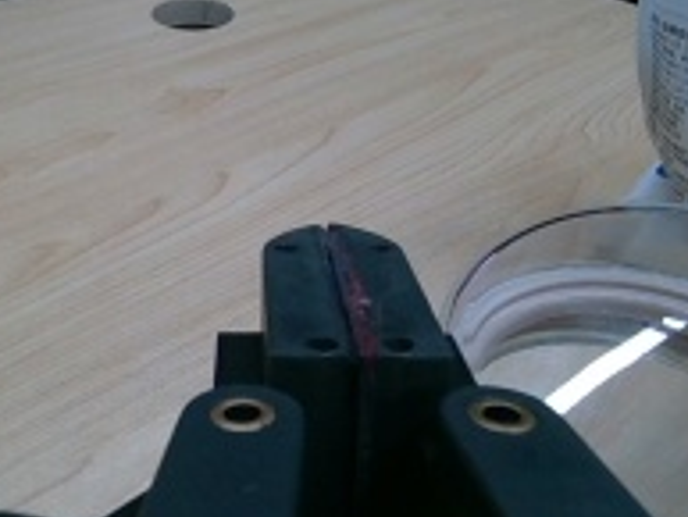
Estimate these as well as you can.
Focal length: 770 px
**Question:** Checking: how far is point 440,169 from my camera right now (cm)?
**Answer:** Its depth is about 34.8cm.

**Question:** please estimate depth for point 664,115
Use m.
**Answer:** It's 0.249m away.

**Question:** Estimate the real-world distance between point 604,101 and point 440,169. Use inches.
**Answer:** Somewhere around 4.8in.

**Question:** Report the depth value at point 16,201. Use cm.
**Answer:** 29.7cm from the camera.

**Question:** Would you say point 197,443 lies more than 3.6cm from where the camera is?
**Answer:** yes

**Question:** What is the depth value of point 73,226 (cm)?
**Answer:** That's 28.9cm.

